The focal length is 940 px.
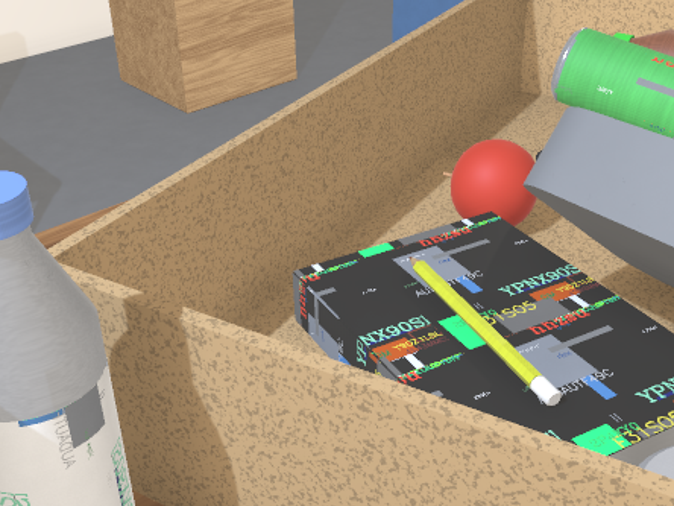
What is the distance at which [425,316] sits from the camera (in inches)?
20.67

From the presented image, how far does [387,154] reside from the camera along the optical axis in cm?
70.1

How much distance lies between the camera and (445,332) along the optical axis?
1.680 ft

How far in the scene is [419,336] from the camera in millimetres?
509

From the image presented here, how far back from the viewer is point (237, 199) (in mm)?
546

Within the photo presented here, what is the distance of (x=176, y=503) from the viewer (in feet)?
1.481

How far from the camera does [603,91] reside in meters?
0.628

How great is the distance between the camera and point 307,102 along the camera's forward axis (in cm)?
58.6
